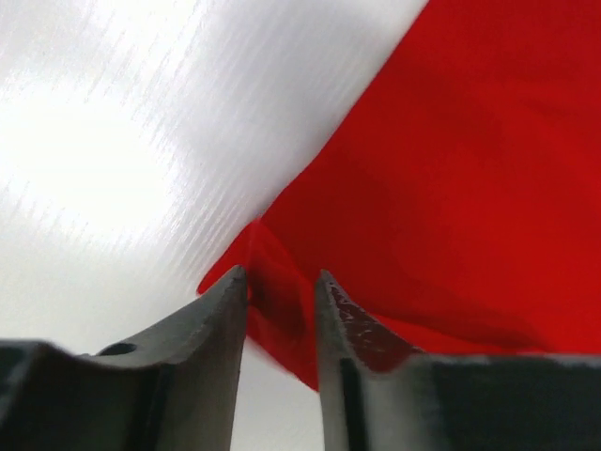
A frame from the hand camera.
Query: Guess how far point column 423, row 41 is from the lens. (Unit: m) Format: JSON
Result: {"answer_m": 0.17}
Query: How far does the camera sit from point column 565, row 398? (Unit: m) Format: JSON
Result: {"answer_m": 0.03}
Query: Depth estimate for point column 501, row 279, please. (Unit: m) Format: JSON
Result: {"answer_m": 0.23}
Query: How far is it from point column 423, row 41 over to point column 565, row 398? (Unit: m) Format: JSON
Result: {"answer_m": 0.17}
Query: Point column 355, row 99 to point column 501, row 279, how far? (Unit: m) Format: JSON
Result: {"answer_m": 0.13}
